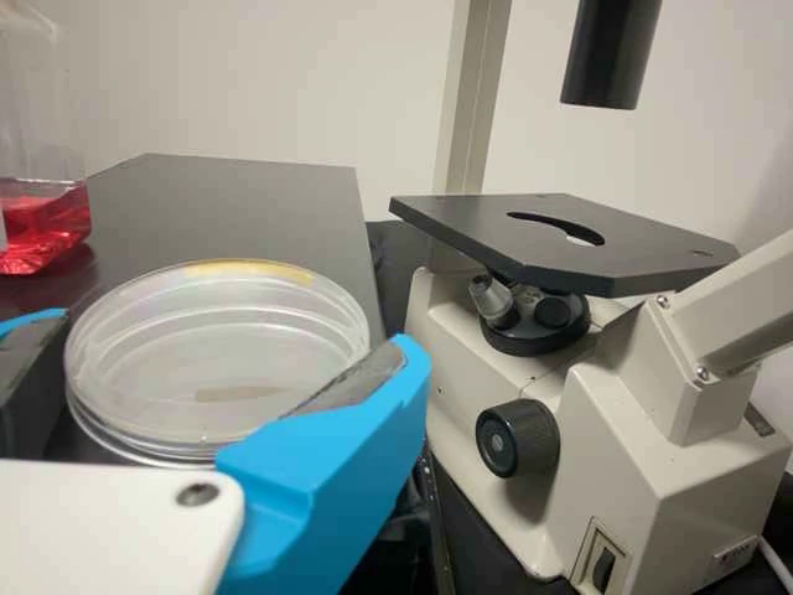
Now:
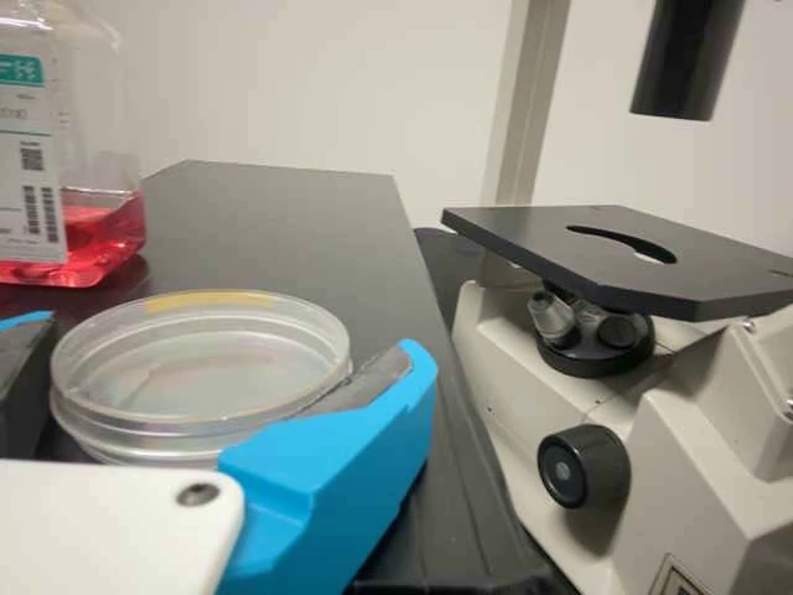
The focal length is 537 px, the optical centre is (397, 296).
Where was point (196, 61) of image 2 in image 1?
[158, 54]
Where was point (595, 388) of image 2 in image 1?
[532, 366]
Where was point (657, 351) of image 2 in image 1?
[591, 330]
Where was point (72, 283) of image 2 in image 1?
[15, 270]
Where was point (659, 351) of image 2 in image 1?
[593, 330]
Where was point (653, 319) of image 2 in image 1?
[588, 299]
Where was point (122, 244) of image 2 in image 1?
[64, 233]
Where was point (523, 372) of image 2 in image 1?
[468, 353]
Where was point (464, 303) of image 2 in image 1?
[415, 289]
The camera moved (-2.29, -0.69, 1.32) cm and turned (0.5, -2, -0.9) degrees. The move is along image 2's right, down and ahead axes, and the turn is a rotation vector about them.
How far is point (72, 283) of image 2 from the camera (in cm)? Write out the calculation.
Match in image 1: (15, 270)
Lens distortion: small
With the camera's turn undone = (15, 270) rotated by (-0.5, 2, 0.9) degrees = (43, 270)
Shift in x = 43 - 72 = -29 px
Pixels from centre = 43 - 397 = -354 px
Depth = (focal length * move right - pixels from centre * move ahead) / shift = (537 * (-2.29) - (-354) * 1.32) / (-29) = (-1229.73 - (-467.28)) / (-29) = -762.45 / (-29) = 26.3 cm
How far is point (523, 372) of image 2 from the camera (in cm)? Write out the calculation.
Match in image 1: (468, 353)
Lens distortion: small
With the camera's turn undone = (468, 353) rotated by (-0.5, 2, 0.9) degrees = (486, 359)
Shift in x = 486 - 523 = -37 px
Pixels from centre = 486 - 397 = 89 px
Depth = (focal length * move right - pixels from centre * move ahead) / shift = (537 * (-2.29) - 89 * 1.32) / (-37) = (-1229.73 - 117.48) / (-37) = -1347.21 / (-37) = 36.4 cm
